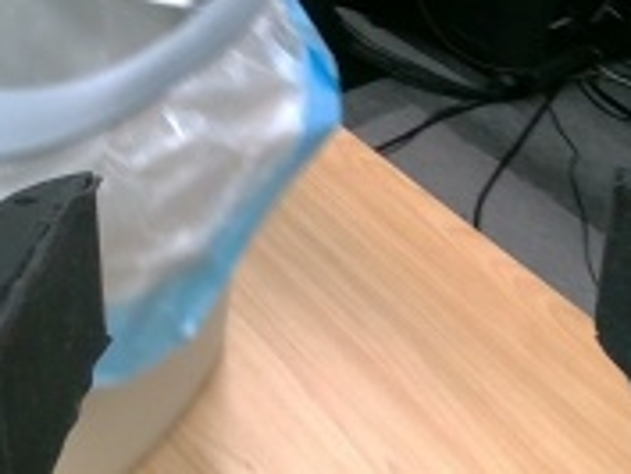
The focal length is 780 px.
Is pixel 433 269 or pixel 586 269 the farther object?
pixel 586 269

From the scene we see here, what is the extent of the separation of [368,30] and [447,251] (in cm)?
144.7

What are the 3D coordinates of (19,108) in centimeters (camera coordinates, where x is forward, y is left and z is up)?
(22.5, 8.8, 3.8)

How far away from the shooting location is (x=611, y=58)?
1.980 meters

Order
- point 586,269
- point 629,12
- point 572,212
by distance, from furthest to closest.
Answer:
point 629,12 → point 572,212 → point 586,269

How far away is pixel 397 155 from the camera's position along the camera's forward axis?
168.0 centimetres

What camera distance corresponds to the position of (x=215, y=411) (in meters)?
0.448

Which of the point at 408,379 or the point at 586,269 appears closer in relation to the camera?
the point at 408,379

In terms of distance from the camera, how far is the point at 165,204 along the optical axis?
256 mm

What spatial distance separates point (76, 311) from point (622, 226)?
66mm

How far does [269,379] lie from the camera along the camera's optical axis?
0.468 meters

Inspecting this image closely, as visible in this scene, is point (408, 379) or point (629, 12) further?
point (629, 12)

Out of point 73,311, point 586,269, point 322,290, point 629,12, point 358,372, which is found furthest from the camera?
point 629,12

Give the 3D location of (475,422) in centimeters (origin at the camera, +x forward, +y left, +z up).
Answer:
(46.4, -9.2, -10.6)

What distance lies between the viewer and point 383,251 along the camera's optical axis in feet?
1.810

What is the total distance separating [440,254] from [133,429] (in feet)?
0.841

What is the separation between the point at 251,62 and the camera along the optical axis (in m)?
0.279

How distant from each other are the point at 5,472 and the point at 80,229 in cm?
3.0

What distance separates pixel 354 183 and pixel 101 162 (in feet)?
1.233

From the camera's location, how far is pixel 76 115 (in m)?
0.230

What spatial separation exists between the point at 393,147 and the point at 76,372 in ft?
5.345

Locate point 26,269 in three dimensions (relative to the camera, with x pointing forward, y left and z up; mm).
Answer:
(76, 28, -3)

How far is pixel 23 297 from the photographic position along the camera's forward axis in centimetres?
7.2
